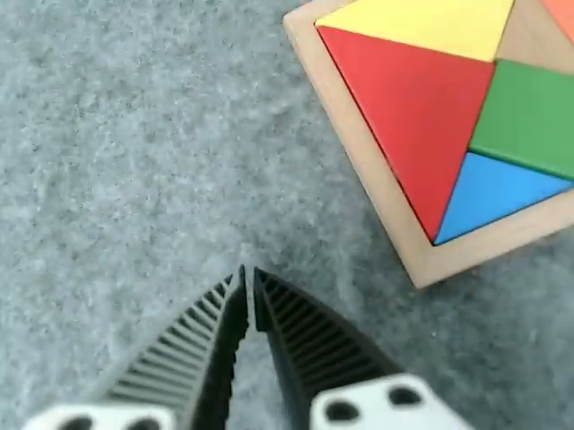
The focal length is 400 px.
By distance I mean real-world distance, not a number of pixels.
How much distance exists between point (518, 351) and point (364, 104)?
9.9 cm

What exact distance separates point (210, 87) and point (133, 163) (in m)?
0.048

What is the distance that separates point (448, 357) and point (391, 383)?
0.070 m

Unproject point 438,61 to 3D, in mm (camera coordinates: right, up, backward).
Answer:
(56, 59, -151)

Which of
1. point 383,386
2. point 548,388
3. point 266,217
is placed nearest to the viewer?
point 383,386

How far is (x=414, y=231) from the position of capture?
0.457 feet

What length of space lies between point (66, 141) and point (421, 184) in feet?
0.518

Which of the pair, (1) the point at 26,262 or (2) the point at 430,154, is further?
(1) the point at 26,262

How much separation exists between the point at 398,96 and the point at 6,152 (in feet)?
0.595

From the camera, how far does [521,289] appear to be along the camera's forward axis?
13.3 cm

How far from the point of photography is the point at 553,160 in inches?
5.27

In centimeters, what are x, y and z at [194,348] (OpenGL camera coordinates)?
(-2.1, -2.9, -9.2)

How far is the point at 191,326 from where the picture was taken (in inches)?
3.91

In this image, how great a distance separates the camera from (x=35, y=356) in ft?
0.547

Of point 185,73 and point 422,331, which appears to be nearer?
point 422,331

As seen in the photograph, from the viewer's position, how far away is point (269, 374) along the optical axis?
0.144 m

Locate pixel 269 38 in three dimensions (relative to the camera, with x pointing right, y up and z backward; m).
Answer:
(-0.008, 0.079, -0.178)

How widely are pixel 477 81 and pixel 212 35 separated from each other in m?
0.115

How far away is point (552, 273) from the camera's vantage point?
13.2 cm

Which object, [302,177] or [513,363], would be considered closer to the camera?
[513,363]

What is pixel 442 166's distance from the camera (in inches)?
5.57

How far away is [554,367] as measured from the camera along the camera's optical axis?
0.411ft

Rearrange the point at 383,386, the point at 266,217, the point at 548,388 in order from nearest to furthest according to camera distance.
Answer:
the point at 383,386
the point at 548,388
the point at 266,217
